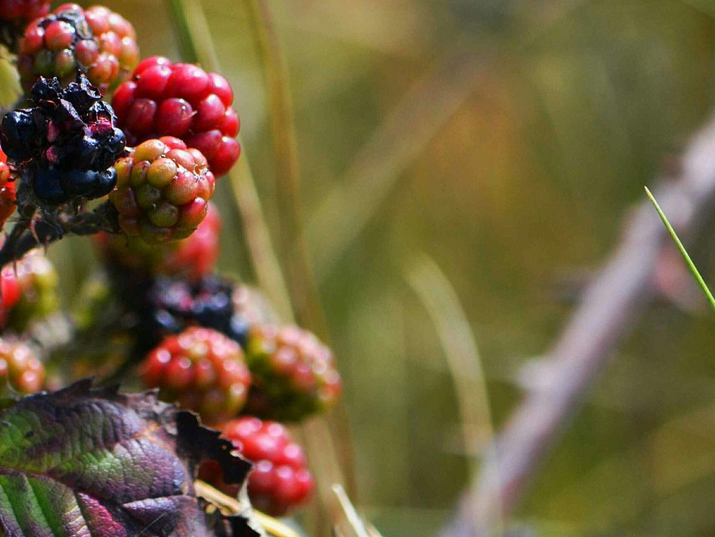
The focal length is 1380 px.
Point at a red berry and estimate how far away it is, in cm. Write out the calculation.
Position in the image: (180, 109)
Opposite edges: (124, 82), (239, 144)
Size in pixels = √((239 - 124)² + (144 - 82)²) = 131 px
Actual size ≈ 1.3 cm
Distance from the camera = focal length · actual size / size in pixels = 1380 · 1.3 / 131 = 13.7 cm
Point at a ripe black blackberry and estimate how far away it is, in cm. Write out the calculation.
Position in the image: (173, 307)
Opposite edges: (120, 300), (245, 320)
Size in pixels = √((245 - 120)² + (320 - 300)²) = 127 px
Actual size ≈ 1.7 cm
Distance from the camera = focal length · actual size / size in pixels = 1380 · 1.7 / 127 = 18.5 cm
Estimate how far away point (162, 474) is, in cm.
13.9
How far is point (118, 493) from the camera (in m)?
0.136
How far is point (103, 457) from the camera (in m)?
0.138
